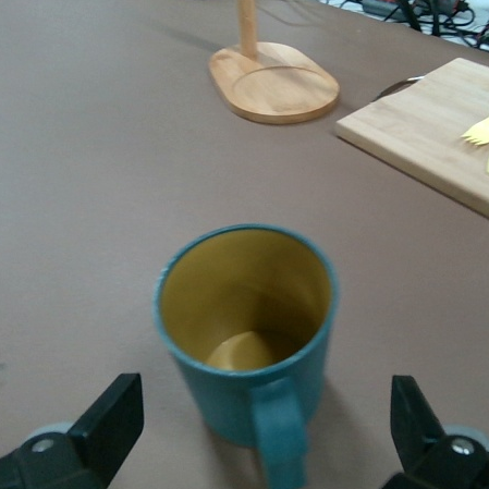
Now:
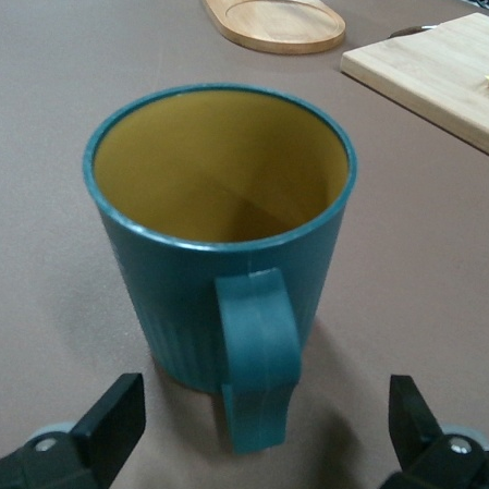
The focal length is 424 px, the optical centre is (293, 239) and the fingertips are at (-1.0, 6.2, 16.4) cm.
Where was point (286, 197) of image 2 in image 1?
[294, 295]
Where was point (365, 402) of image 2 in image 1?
[367, 445]
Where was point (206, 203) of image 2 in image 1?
[233, 301]
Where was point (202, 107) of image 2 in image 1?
[226, 242]
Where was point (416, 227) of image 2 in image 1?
[405, 286]
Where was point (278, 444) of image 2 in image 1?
[300, 487]
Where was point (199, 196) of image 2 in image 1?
[228, 297]
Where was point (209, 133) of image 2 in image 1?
[233, 257]
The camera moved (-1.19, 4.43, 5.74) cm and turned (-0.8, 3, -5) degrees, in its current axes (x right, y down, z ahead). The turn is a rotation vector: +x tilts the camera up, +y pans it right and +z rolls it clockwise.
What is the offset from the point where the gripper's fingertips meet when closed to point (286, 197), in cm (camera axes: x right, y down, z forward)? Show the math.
Same point in image 1: (294, 295)
Lens distortion: small
Corrected for the turn = (294, 295) rotated by (0.8, -3, 5) degrees = (267, 288)
Shift in y = 288 - 197 = 91 px
Pixels from centre = 288 - 239 = 49 px
Depth = (focal length · move down - pixels from centre · move ahead) / shift = (424 · 4.43 - 49 · 5.74) / 91 = (1878.32 - 281.26) / 91 = 1597.06 / 91 = 17.6 cm
Right of the camera = (x - centre x) · depth / focal length = (286 - 293) · 17.6 / 424 = -0.3 cm
Down from the camera = (y - centre y) · depth / focal length = (197 - 239) · 17.6 / 424 = -1.7 cm
Offset = (right, down, depth) - fingertips = (-0.3, -1.7, 17.6) - (-1.0, 6.2, 16.4) = (0.7, -7.9, 1.2) cm
Is that point where the fingertips would close? no
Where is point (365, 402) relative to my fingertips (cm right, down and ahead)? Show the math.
Same point in image 1: (367, 445)
Lens distortion: small
Corrected for the turn = (367, 445) rotated by (0.8, -3, 5) degrees = (326, 441)
Shift in x = 326 - 365 = -39 px
Pixels from centre = 326 - 293 = 33 px
Depth = (focal length · move right - pixels from centre · move ahead) / shift = (424 · (-1.19) - 33 · 5.74) / (-39) = (-504.56 - 189.42) / (-39) = -693.98 / (-39) = 17.8 cm
Right of the camera = (x - centre x) · depth / focal length = (365 - 293) · 17.8 / 424 = 3.0 cm
Down from the camera = (y - centre y) · depth / focal length = (402 - 239) · 17.8 / 424 = 6.8 cm
Offset = (right, down, depth) - fingertips = (3.0, 6.8, 17.8) - (-1.0, 6.2, 16.4) = (4.0, 0.6, 1.4) cm
Is that point where the fingertips would close? maybe
